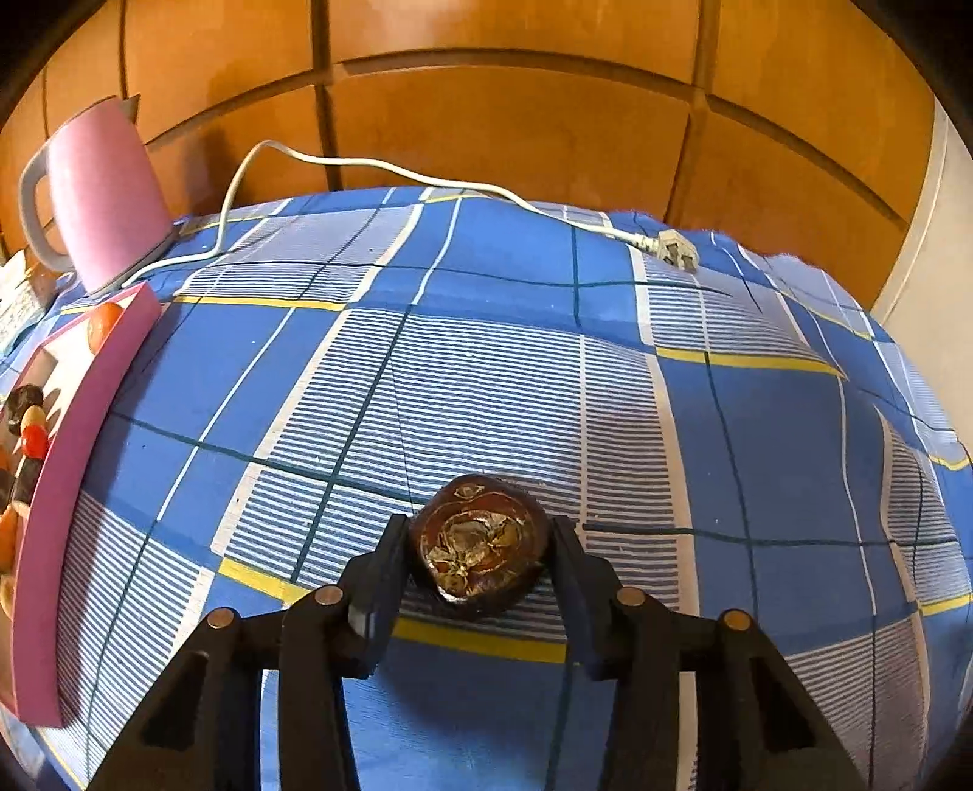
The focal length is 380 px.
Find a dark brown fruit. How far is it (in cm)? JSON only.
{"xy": [478, 545], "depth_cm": 10.0}
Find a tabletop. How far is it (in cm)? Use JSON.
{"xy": [487, 377], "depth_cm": 17.1}
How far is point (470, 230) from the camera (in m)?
0.253
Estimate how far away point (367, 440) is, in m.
0.147
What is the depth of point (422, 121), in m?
0.284
